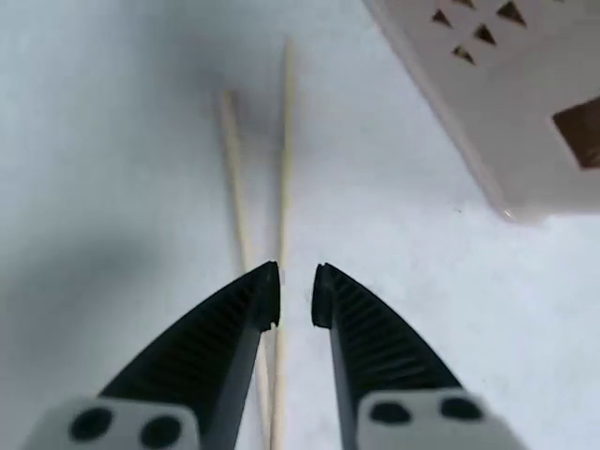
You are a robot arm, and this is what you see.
Compute the depth of the surface at (234, 108) in camera coordinates. Answer in metres. 0.194 m
Please report the distance between the lens and the basket at (525, 95). Answer in metres. 0.154 m
How far are the surface at (190, 171) and the surface at (457, 184) from each other (metres)? 0.128 m
What is the direct line distance between the basket at (525, 95) and the surface at (388, 147) (metres)? 0.064 m
Please determine whether the surface at (236, 330) is closer to the camera than the surface at (225, 172). Yes or no? yes
